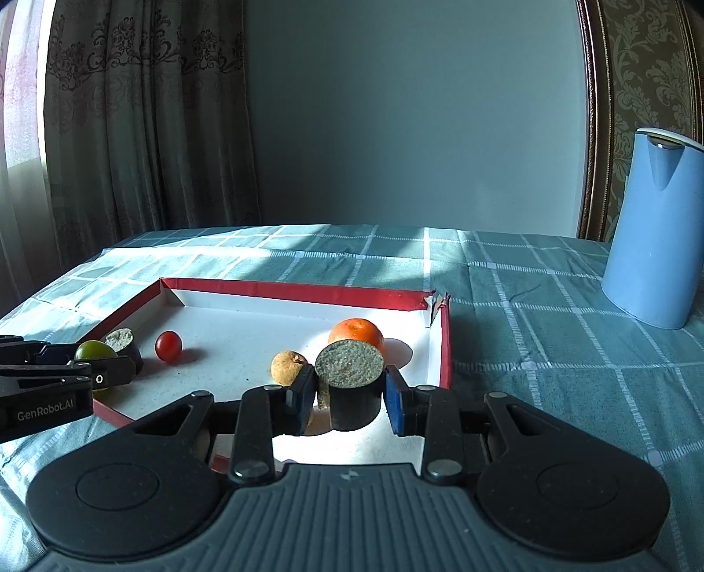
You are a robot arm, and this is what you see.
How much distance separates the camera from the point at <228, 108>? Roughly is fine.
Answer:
around 44 inches
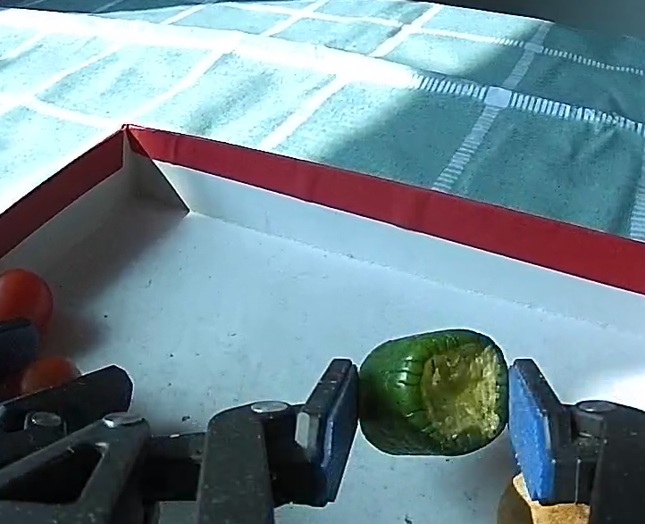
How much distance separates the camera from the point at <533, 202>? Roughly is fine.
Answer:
around 11 inches
